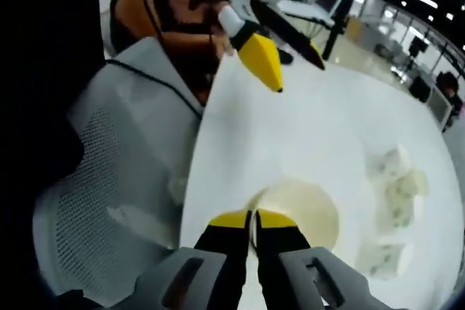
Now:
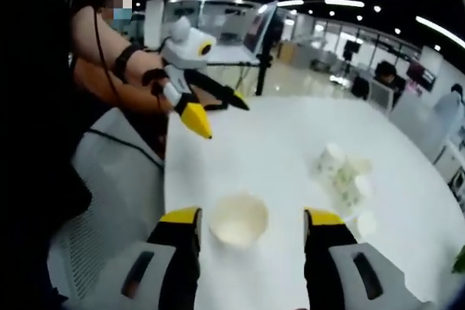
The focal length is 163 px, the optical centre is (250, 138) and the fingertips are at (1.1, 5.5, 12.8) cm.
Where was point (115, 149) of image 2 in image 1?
[142, 85]
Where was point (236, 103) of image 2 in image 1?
[310, 58]
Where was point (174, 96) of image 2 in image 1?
[234, 23]
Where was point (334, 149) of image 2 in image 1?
[403, 152]
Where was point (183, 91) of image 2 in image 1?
[248, 19]
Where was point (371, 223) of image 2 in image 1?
[411, 254]
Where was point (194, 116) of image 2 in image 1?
[261, 53]
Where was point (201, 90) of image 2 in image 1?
[267, 31]
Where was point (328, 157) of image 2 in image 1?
[395, 160]
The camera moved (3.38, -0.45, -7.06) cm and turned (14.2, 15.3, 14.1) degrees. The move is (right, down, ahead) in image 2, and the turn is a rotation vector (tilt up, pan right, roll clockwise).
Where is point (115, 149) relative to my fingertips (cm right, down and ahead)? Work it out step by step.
Match in image 1: (142, 85)
Lens distortion: too large to triangulate
Depth ≈ 20.4 cm
Right of the camera ≈ -22.9 cm
Down from the camera ≈ 1.9 cm
From the fingertips = (right, down, depth) - fingertips = (-22.9, 1.9, 20.4) - (1.1, 5.5, 12.8) = (-24.0, -3.6, 7.6) cm
If I closed now, would that point be between the fingertips? no
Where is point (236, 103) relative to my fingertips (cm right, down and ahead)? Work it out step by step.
Match in image 1: (310, 58)
Lens distortion: too large to triangulate
Depth ≈ 31.7 cm
Right of the camera = (x - centre x) · depth / focal length = (236 - 250) · 31.7 / 163 = -2.7 cm
Down from the camera = (y - centre y) · depth / focal length = (103 - 138) · 31.7 / 163 = -6.8 cm
From the fingertips = (right, down, depth) - fingertips = (-2.7, -6.8, 31.7) - (1.1, 5.5, 12.8) = (-3.8, -12.3, 18.9) cm
If I closed now, would that point be between the fingertips? no
